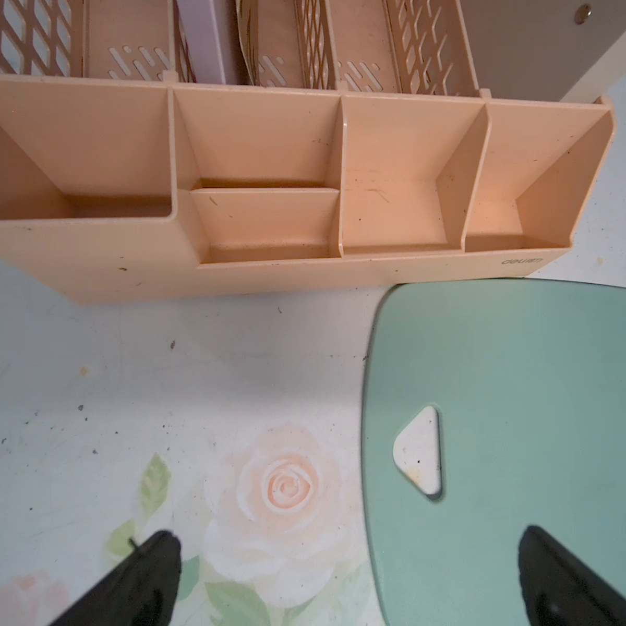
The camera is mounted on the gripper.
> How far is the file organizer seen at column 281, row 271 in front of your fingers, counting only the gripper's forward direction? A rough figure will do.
5 inches
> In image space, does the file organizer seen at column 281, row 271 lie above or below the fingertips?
Above
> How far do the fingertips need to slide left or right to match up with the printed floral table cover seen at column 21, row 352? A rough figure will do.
Left 8 inches
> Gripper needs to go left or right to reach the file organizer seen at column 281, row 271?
Left
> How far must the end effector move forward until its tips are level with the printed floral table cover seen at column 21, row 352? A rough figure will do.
5 inches
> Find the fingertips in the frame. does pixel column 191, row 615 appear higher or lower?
Lower
